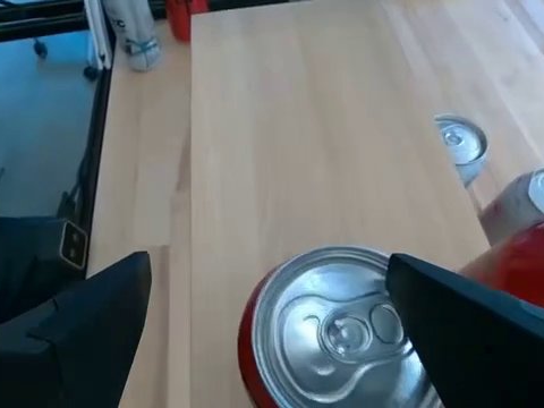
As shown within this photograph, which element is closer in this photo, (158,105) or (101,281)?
(101,281)

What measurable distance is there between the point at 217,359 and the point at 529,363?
180 mm

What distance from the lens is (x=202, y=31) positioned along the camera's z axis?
1.191 feet

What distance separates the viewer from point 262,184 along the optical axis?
27.4cm

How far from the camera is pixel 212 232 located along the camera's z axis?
0.26m

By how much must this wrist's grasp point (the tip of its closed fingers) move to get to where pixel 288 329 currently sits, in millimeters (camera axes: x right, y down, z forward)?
(2, 21, 5)

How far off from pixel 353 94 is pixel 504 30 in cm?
41.8

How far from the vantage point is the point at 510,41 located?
0.56m

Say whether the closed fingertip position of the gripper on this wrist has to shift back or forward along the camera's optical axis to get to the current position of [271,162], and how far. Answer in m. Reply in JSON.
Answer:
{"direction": "forward", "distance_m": 0.173}

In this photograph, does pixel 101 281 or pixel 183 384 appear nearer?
pixel 101 281

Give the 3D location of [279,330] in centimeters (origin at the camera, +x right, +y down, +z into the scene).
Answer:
(0.2, 3.9, 11.5)

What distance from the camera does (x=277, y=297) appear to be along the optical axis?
0.12 meters

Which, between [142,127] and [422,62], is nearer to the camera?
[142,127]

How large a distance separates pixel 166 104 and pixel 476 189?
1.358 ft

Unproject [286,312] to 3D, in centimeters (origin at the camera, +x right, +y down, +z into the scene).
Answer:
(0.4, 3.5, 11.8)

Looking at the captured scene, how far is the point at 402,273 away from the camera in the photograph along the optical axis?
0.337ft

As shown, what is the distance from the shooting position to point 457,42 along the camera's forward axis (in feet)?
1.85

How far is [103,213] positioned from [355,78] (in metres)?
0.32

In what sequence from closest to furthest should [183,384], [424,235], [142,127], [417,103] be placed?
1. [424,235]
2. [417,103]
3. [183,384]
4. [142,127]

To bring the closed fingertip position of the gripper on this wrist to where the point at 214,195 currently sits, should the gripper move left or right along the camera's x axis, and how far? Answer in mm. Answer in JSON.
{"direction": "left", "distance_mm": 45}

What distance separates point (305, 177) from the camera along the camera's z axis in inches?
10.87

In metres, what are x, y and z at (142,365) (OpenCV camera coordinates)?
(-0.127, 0.158, 0.348)

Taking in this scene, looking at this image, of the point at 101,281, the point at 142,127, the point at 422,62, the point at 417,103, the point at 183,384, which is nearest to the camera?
the point at 101,281

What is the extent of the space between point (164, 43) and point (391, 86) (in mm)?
410

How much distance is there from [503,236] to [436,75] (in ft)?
0.97

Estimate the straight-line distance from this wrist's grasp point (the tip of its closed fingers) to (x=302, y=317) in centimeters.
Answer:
2.1

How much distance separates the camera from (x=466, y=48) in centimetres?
55.6
